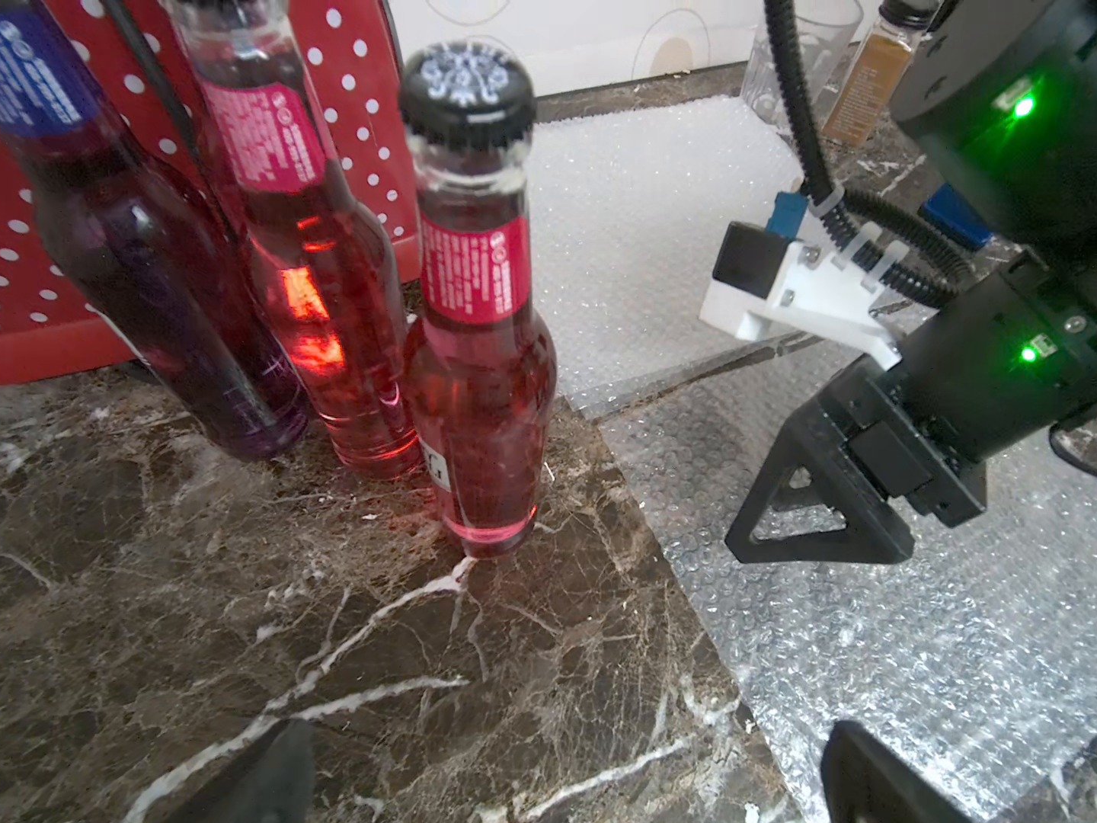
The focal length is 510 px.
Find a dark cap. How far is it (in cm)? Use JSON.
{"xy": [469, 106], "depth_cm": 9.8}
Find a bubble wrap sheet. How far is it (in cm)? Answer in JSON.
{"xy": [987, 649], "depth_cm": 28.3}
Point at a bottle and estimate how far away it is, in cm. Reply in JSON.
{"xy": [134, 239], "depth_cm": 17.7}
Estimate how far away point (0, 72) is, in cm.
13.6
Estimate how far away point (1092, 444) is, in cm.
36.0
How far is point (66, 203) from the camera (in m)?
0.17
